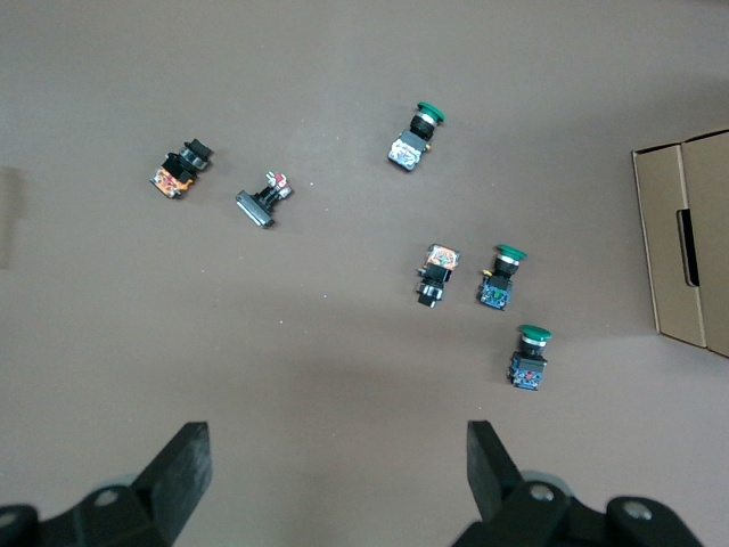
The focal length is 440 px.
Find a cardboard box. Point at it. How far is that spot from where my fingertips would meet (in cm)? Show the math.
Where the fingertips would meet: at (338, 435), depth ≈ 16.4 cm
Cardboard box: at (681, 177), depth ≈ 47.7 cm
Ahead = object depth − fingertip depth = 47.7 − 16.4 = 31.3 cm
Right of the fingertips ≈ 35.5 cm
Down from the fingertips ≈ -16.7 cm
Distance = √(ahead² + right² + down²) = √(31.3² + 35.5² + (-16.7)²) = 50.2 cm
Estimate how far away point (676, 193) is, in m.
0.492
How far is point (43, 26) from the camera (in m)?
0.543
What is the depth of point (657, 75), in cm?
54.3
